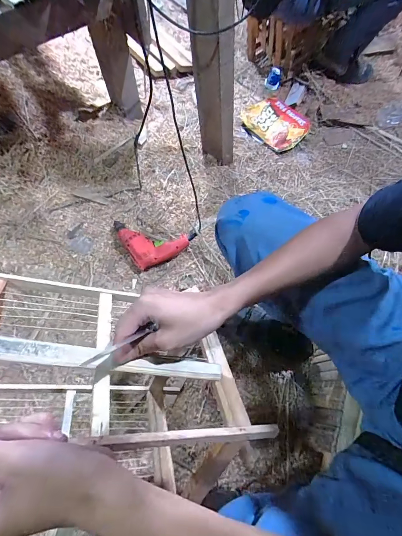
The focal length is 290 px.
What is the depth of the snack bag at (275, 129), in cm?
128.2
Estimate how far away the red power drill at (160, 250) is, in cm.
95.4
